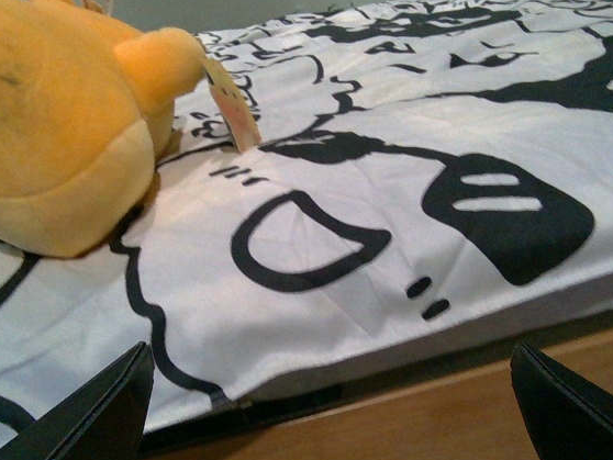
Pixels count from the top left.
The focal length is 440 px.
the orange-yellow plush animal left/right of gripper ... Left
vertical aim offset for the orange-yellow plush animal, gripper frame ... 1.5in up
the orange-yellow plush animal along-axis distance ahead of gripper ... 5.2in
